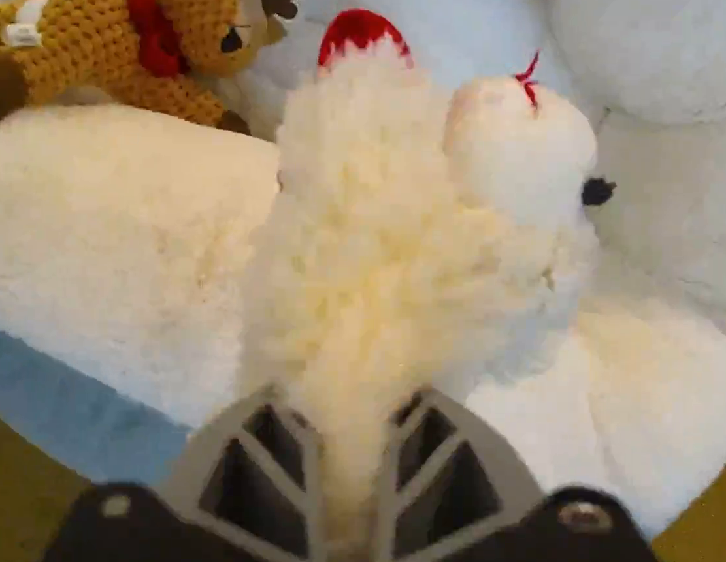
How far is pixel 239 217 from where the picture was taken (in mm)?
242

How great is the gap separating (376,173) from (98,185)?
0.526 ft

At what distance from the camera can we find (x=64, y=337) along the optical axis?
21.6 centimetres

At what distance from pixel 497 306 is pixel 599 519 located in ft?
0.141

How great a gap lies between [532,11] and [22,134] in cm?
32.5

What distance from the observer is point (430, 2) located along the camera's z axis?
40.9 cm

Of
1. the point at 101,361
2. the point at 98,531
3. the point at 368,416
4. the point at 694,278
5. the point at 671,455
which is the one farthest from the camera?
the point at 694,278

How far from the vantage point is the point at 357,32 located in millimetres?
134

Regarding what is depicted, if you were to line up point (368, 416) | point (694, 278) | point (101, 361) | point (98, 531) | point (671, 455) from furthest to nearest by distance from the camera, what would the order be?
point (694, 278)
point (671, 455)
point (101, 361)
point (368, 416)
point (98, 531)

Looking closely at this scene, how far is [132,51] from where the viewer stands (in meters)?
0.296

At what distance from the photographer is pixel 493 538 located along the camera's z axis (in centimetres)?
7.8

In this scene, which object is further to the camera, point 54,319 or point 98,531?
point 54,319

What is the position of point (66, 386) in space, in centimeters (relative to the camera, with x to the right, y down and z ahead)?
(-10.3, 3.8, 21.8)

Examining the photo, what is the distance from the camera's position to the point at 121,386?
21.5cm

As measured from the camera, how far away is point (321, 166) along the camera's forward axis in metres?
0.120

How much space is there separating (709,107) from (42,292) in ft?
1.067

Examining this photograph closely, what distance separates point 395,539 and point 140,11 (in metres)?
0.290

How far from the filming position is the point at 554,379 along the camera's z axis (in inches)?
9.86

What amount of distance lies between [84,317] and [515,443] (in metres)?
0.156

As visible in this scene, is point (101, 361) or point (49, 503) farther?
point (49, 503)

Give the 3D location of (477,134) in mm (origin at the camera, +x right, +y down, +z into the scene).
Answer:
(23, -29, 125)

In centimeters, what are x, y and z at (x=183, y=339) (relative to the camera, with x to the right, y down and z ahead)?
(-6.1, 2.1, 21.6)

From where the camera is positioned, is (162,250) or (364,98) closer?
(364,98)
